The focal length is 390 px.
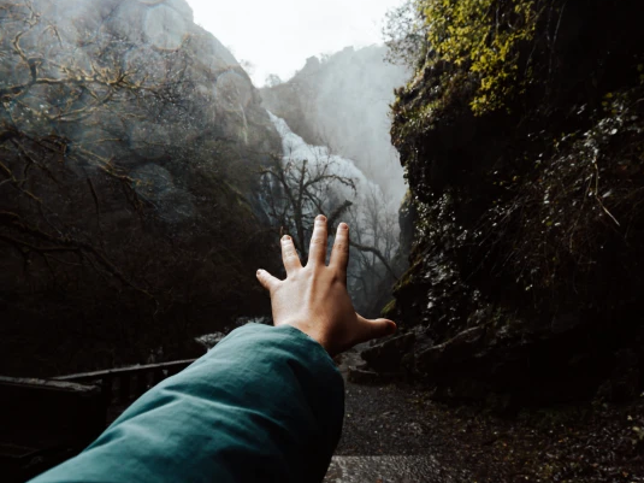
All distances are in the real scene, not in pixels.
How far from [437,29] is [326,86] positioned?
4978 cm

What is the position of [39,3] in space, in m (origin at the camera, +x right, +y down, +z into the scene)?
(-12.40, -10.44, 17.35)

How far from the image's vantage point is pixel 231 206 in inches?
820

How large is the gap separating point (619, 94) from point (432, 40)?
3.23 m

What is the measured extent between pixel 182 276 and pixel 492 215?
11964mm

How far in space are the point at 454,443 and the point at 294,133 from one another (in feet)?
135

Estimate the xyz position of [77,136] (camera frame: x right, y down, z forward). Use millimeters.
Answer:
(-9874, -4221, 15876)

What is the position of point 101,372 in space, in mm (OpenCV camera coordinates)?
(-3255, 1944, 5738)

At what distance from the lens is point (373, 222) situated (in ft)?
109

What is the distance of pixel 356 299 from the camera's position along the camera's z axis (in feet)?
96.8

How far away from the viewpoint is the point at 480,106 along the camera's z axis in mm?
7220

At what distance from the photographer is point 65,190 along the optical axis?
13616mm

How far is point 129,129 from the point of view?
1778 centimetres

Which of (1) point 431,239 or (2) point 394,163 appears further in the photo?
(2) point 394,163

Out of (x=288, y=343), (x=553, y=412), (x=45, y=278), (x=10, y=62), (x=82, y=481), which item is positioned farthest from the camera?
(x=45, y=278)

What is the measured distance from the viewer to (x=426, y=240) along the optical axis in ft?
32.4

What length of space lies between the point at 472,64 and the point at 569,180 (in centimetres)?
346

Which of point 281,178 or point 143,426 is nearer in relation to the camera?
point 143,426

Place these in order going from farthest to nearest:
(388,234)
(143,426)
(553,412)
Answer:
1. (388,234)
2. (553,412)
3. (143,426)

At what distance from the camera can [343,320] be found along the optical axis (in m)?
1.06

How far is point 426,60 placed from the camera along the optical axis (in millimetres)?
10137

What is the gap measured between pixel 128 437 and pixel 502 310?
682cm

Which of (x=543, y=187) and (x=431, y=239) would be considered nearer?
(x=543, y=187)
